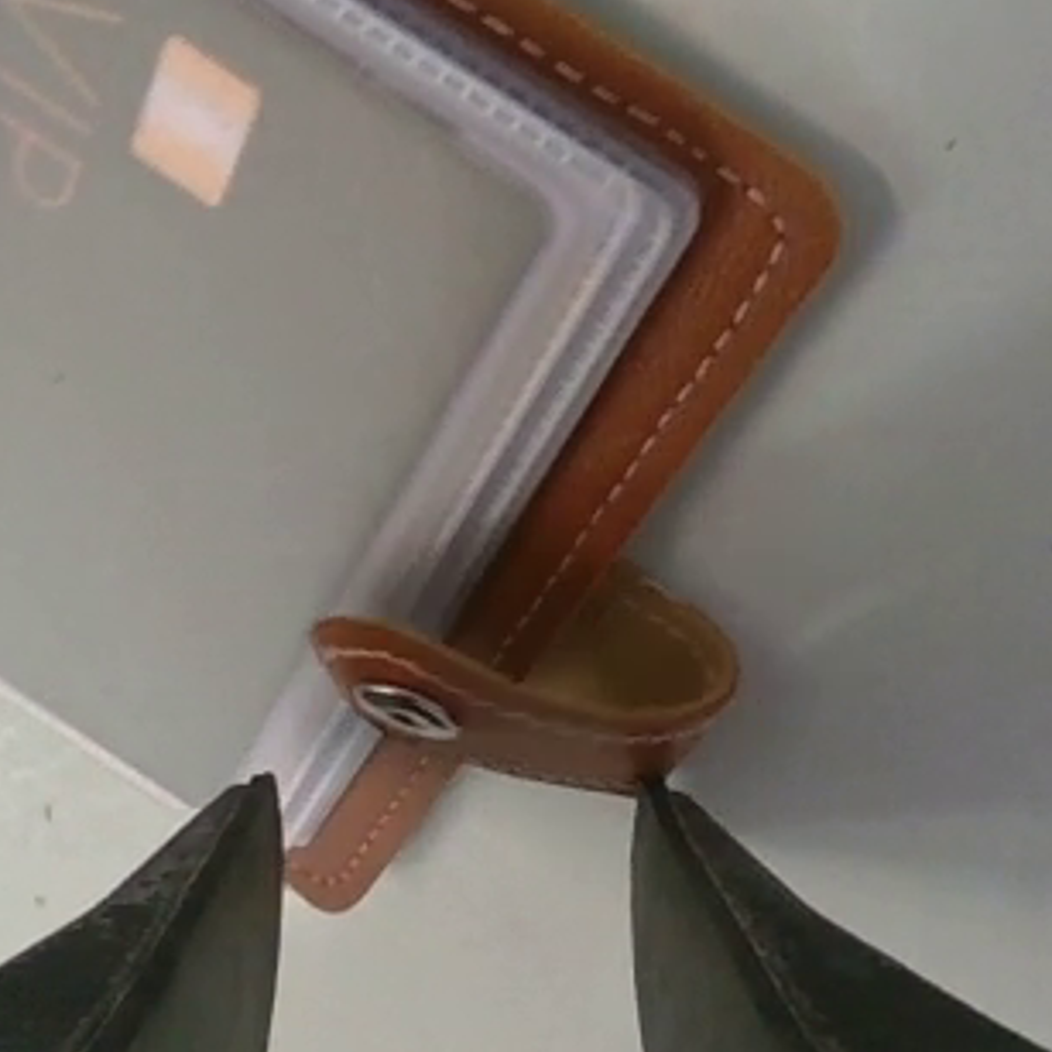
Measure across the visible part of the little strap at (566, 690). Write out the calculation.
Actual size: about 3.4 cm
Endpoints: (373, 725), (734, 661)
Size in the image = sqrt((734 - 373)^2 + (725 - 661)^2) = 367 px
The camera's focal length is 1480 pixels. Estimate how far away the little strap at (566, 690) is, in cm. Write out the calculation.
Depth = focal length * actual size / size in the image = 1480 * 3.4 / 367 = 13.7 cm
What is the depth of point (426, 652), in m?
0.130
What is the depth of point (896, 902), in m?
0.148
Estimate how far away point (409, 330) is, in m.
0.116
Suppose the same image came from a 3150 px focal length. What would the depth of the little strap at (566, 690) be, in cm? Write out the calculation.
Depth = focal length * actual size / size in the image = 3150 * 3.4 / 367 = 29.2 cm
